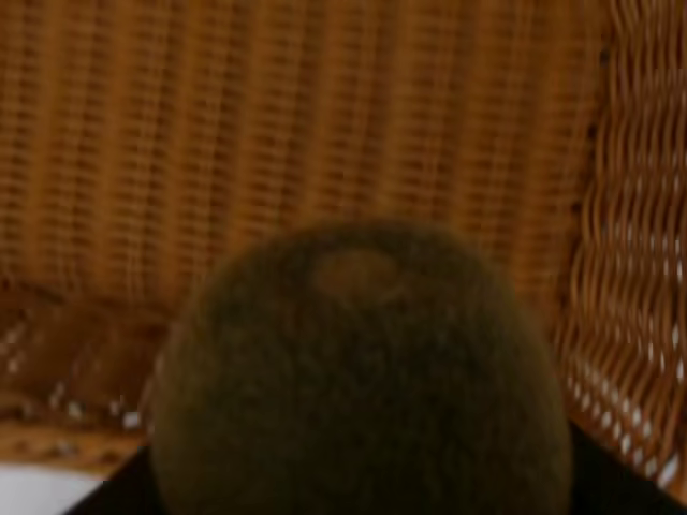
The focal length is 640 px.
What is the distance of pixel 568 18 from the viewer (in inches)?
9.39

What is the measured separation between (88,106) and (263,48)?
6.9 centimetres

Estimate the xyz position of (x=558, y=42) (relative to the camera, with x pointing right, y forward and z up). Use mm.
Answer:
(80, 240, 81)

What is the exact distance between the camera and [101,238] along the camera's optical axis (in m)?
0.25

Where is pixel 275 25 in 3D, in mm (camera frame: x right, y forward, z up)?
(-24, 240, 87)

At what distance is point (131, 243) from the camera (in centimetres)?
24.9

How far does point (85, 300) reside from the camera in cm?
25.0

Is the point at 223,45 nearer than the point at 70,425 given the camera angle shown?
No

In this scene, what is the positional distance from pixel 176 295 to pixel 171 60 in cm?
8.9

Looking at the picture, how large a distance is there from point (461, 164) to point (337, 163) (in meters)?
0.05

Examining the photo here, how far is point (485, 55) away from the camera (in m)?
0.24

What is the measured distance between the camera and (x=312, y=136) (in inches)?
9.70

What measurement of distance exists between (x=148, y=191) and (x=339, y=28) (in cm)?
9.4

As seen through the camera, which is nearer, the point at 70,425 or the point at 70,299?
the point at 70,425

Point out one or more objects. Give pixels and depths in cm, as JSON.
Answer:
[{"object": "brown kiwi", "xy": [361, 376], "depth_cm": 7.6}]

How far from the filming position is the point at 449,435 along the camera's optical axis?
0.250ft

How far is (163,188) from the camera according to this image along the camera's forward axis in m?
0.25

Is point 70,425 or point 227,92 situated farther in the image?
point 227,92
